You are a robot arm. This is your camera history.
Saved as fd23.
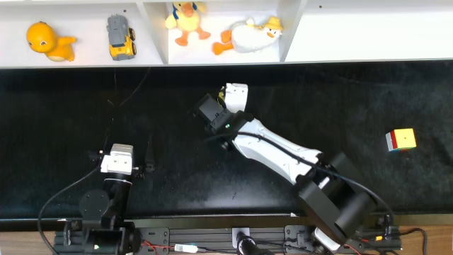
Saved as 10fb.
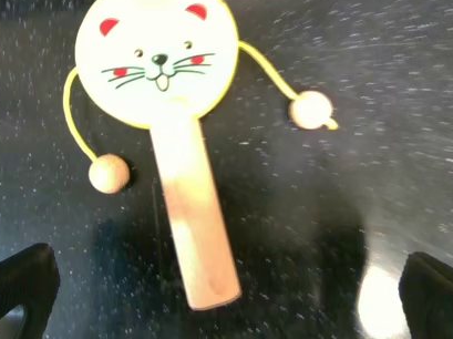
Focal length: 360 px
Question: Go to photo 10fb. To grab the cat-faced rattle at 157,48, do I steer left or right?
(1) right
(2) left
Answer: (2)

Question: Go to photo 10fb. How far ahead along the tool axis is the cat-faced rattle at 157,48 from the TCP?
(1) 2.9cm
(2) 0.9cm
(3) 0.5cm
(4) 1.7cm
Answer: (1)

